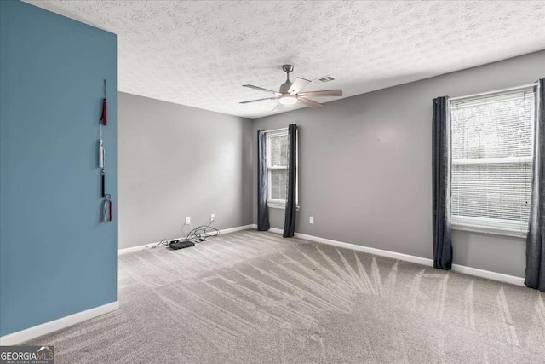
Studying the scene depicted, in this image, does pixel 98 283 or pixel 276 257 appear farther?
pixel 276 257

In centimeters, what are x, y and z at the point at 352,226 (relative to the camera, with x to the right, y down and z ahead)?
(135, 75, 445)

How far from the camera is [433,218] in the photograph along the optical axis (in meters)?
3.51

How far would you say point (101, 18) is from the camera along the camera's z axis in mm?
2217

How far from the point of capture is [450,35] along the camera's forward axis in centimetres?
252

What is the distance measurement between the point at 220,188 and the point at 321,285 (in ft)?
10.7

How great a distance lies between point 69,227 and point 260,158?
4.00 metres

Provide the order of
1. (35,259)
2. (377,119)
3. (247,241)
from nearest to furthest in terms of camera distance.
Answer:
(35,259) < (377,119) < (247,241)

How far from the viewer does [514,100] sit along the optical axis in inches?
119

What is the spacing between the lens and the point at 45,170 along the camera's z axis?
208cm

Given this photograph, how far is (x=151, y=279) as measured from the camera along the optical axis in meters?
3.16

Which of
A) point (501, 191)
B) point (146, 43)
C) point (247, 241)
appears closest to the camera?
point (146, 43)

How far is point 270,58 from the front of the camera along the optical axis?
301 centimetres

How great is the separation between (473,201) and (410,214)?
30.2 inches

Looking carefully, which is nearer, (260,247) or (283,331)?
(283,331)

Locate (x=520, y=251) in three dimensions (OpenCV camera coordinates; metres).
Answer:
(2.82, 0.79, 2.97)

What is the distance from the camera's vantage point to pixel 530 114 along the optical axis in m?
2.91

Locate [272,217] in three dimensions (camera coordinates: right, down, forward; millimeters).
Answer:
(9, 792, 5805)

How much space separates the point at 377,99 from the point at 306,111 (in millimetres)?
1404

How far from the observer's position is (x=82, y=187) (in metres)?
2.26

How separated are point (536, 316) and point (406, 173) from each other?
204cm

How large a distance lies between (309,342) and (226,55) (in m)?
2.89

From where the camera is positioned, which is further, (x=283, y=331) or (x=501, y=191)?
(x=501, y=191)
